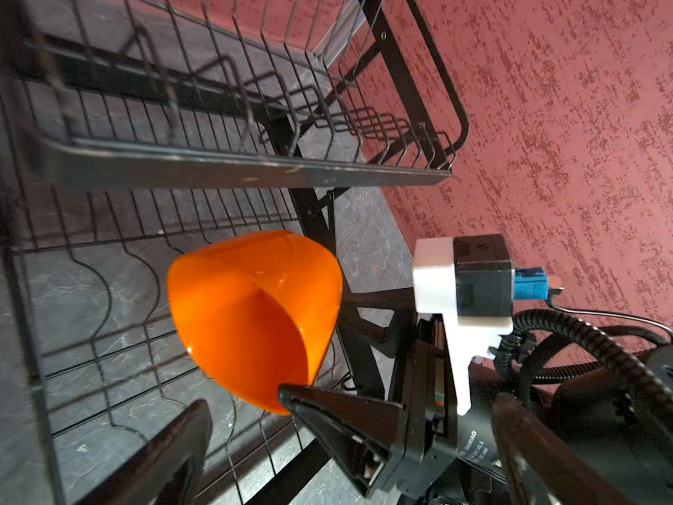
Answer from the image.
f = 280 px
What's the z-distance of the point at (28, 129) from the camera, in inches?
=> 2.6 inches
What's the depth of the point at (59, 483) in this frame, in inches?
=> 8.4 inches
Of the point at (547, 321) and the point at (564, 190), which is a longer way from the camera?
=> the point at (564, 190)
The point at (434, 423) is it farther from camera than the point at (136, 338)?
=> no
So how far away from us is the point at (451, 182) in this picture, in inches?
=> 23.8 inches
